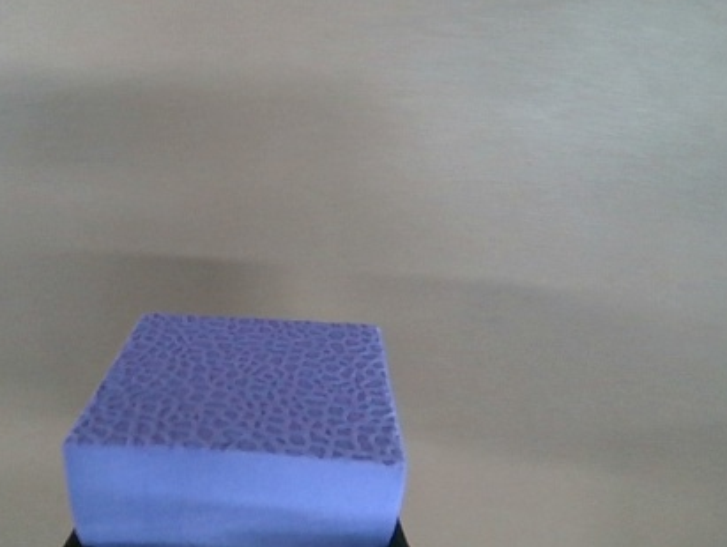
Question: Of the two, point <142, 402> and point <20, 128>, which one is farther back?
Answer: point <20, 128>

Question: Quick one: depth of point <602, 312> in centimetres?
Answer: 26.6 centimeters

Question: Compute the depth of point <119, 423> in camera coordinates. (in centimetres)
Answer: 12.0 centimeters

